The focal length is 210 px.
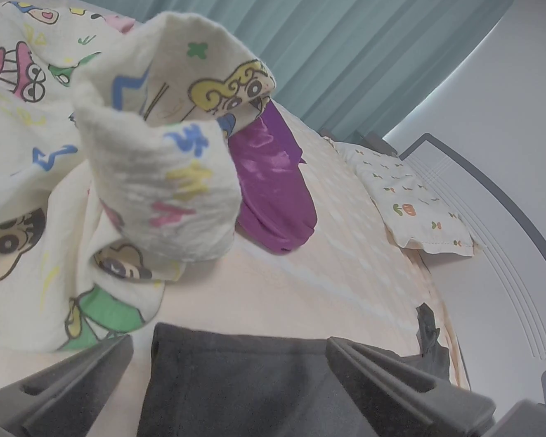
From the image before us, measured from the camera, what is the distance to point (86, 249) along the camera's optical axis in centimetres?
5.5

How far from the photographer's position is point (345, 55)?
1.11 metres

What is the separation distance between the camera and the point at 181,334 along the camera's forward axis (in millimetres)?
80

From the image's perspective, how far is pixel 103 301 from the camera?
2.40 inches

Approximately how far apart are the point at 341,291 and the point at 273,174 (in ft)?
0.46

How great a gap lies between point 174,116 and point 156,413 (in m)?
0.12

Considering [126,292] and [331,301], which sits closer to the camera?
[126,292]

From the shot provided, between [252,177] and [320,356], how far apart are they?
12.9 cm

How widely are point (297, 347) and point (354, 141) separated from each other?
5.162ft

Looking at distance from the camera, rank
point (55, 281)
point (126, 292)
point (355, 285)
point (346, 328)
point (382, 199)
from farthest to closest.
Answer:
point (382, 199), point (355, 285), point (346, 328), point (126, 292), point (55, 281)

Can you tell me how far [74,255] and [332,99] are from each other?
5.010 ft

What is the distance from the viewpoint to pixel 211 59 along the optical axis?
69mm

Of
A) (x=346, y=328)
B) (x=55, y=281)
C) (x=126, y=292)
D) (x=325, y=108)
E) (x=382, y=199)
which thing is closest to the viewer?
(x=55, y=281)

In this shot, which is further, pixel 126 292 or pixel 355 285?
pixel 355 285

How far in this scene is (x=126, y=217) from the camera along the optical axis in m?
0.05

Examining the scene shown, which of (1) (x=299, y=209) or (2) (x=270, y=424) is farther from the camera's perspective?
(1) (x=299, y=209)

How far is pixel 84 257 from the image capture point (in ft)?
0.18

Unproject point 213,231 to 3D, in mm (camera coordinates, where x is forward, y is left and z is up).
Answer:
(64, 18, -4)

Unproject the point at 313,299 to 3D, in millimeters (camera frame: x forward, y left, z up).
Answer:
(173, -35, -66)

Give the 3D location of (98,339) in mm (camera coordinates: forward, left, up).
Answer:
(56, 65, -46)

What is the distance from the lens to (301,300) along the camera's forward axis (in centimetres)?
16.1

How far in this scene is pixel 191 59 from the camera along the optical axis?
0.06 meters

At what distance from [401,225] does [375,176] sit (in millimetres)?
264
